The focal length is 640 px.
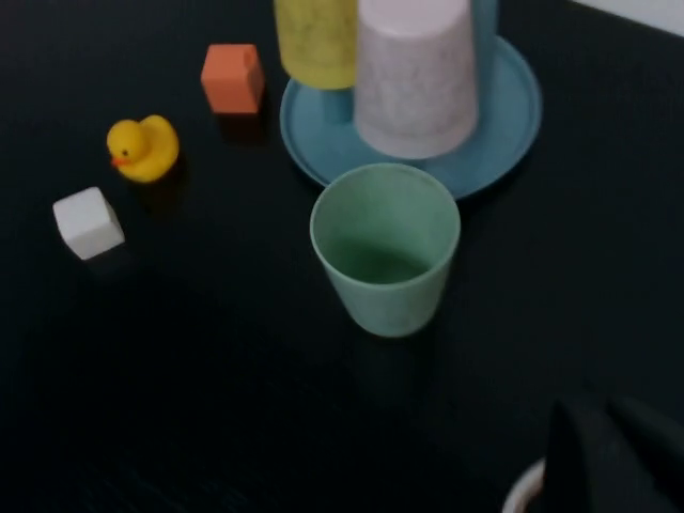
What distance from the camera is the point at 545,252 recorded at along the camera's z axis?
419mm

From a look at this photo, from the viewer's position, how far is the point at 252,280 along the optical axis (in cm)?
43.0

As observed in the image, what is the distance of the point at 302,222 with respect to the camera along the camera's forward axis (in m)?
0.45

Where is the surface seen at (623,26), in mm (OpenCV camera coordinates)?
(230, -190, 517)

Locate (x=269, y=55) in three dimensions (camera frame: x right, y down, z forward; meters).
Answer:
(-0.053, -0.176, 0.545)

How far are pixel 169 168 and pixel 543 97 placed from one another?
28.5 cm

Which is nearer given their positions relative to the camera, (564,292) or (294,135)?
(564,292)

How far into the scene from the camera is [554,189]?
0.44 m

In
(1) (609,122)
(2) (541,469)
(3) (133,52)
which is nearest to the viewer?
(2) (541,469)

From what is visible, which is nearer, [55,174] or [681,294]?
[681,294]

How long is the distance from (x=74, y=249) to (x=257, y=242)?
125 mm

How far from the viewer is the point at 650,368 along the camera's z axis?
374 millimetres

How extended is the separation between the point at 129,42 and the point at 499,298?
391 millimetres

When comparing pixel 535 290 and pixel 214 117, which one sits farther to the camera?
pixel 214 117

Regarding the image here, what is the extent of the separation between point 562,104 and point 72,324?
380 millimetres

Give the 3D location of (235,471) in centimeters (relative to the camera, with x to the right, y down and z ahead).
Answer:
(-5.5, 11.7, 36.6)

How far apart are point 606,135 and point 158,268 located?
32.8 centimetres

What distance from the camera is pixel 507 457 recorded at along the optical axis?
1.166 feet

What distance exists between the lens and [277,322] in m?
0.41

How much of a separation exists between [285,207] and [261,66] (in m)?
0.15

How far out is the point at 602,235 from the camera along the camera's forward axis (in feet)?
1.38

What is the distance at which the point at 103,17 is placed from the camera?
59.2 cm

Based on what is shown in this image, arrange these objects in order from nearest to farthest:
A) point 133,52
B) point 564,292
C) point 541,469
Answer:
point 541,469
point 564,292
point 133,52
